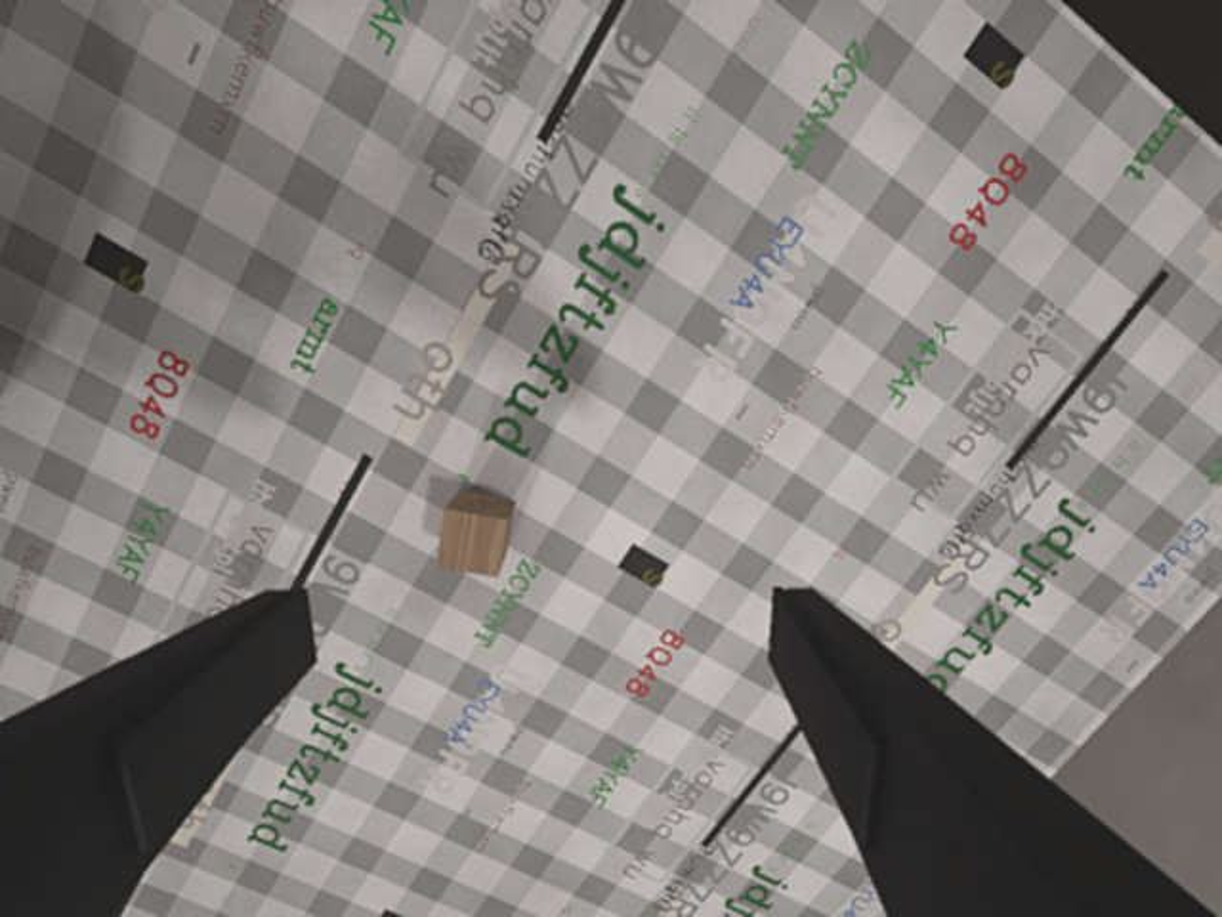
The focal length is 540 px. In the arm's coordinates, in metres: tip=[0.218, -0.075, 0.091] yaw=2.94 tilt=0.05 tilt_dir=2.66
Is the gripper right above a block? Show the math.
Block: pixel (476, 533)
Where the gripper would land: (564, 479)
Gap right in the image: about -0.028 m
Gap up in the image: about -0.013 m
Image right, in the arm's axes = (cos(yaw), sin(yaw)) = (cos(2.94), sin(2.94)) = (-0.980, 0.200)
Image up, in the arm's axes = (-sin(yaw), cos(yaw)) = (-0.200, -0.980)
Move = gap right * image right + gap up * image up = -0.028 * (-0.980, 0.200) + (-0.013) * (-0.200, -0.980) = (0.030, 0.007) m
New position = tip + move = (0.218, -0.075) + (0.030, 0.007) = (0.248, -0.068) m
Length of the move = sqrt(0.030^2 + 0.007^2) = 0.031 m
Lined up (within 0.02 m)? 0.031 >= 0.02, so no
